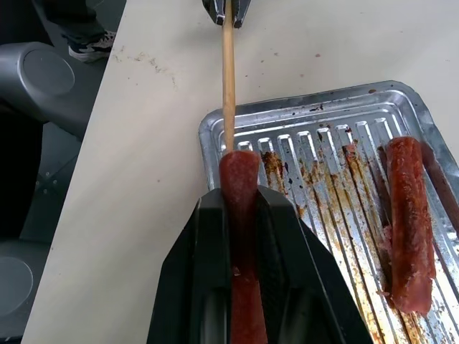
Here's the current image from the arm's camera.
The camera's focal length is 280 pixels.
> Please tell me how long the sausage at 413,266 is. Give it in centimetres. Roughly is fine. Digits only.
10
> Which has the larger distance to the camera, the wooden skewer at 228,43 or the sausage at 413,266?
sausage
